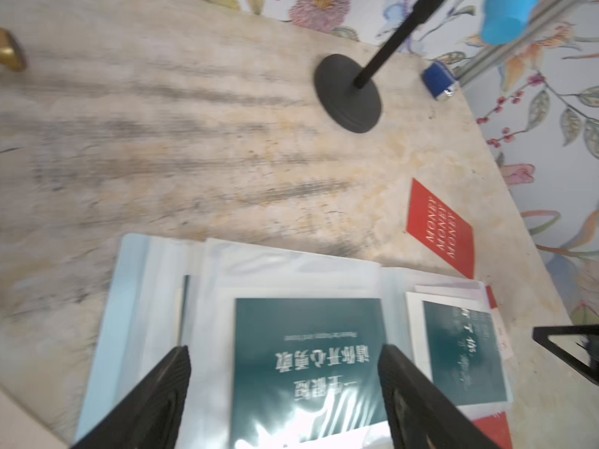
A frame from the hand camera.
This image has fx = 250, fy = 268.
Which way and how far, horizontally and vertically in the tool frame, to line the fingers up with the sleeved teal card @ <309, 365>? In the gripper frame, pointing the fingers straight at the sleeved teal card @ <309, 365> calls for a shift of 0.018 meters to the right and 0.096 meters down.
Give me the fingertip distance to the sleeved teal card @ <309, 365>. The sleeved teal card @ <309, 365> is 0.117 meters away.
